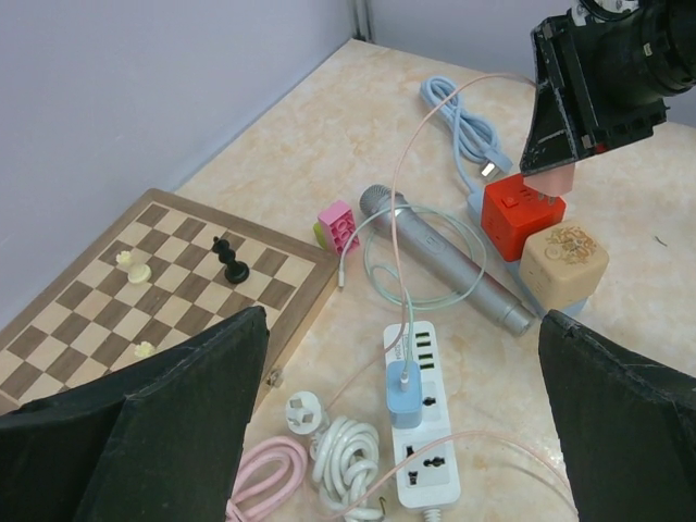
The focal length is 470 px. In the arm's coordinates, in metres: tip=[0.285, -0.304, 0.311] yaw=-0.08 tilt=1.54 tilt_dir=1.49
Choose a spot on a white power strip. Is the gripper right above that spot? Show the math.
White power strip: at (426, 479)
Spot straight below the gripper: (435, 502)
Offset right in the picture ≈ -0.005 m
Offset up in the picture ≈ 0.016 m
Picture right, in the arm's axes = (cos(yaw), sin(yaw)) = (cos(-0.08), sin(-0.08)) = (0.997, -0.080)
Picture up, in the arm's axes = (-sin(yaw), cos(yaw)) = (0.080, 0.997)
Move = offset right × picture right + offset up × picture up = -0.005 × (0.997, -0.080) + 0.016 × (0.080, 0.997) = (-0.004, 0.016) m
Target = tip + move = (0.285, -0.304) + (-0.004, 0.016) = (0.281, -0.288) m
Distance to move = √((-0.004)² + 0.016²) = 0.016 m
Lined up (within 0.02 m)? 0.016 < 0.02, so yes
